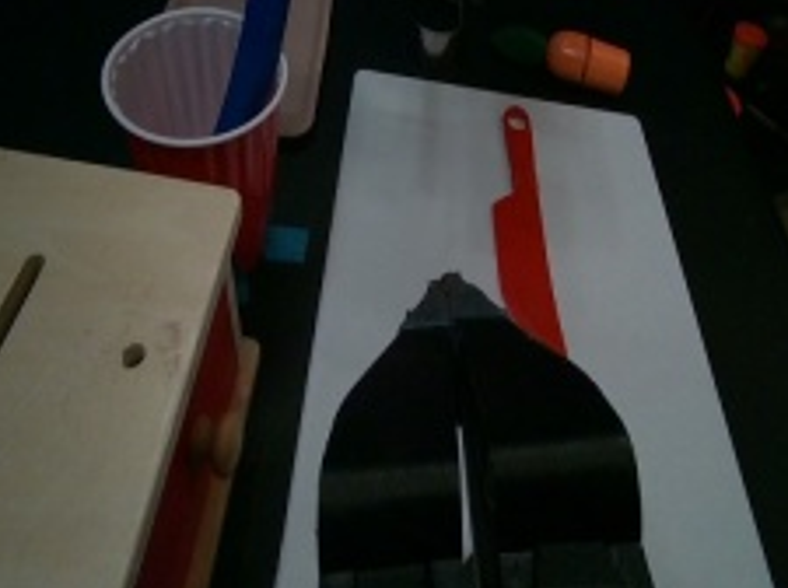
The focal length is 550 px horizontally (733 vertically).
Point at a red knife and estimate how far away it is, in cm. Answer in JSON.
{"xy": [523, 260], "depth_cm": 43.4}
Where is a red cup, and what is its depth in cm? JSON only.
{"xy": [166, 82], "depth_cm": 35.1}
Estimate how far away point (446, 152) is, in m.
0.501
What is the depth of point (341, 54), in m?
0.563
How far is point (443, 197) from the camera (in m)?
0.469
